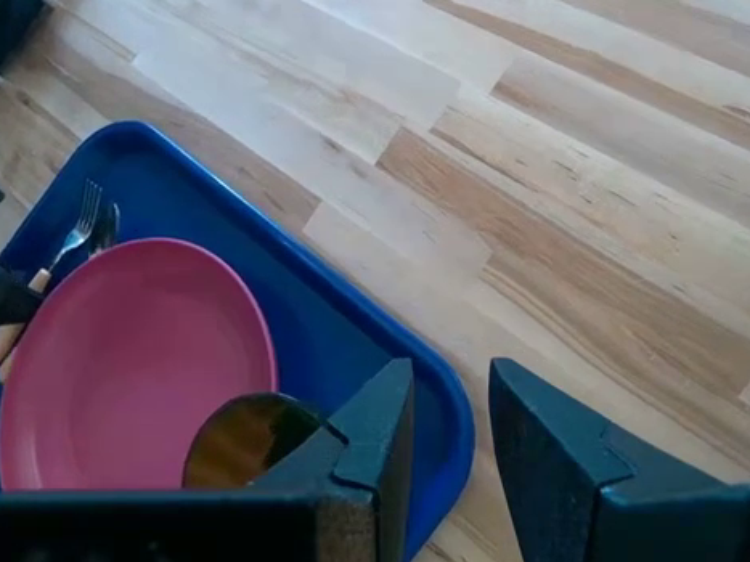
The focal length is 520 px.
Input: How far is the tray at pixel x=338, y=338 from the end effector fingertips? Tell me briefly.
Output: The gap between the jaw tips and the tray at pixel x=338, y=338 is about 28.1 cm.
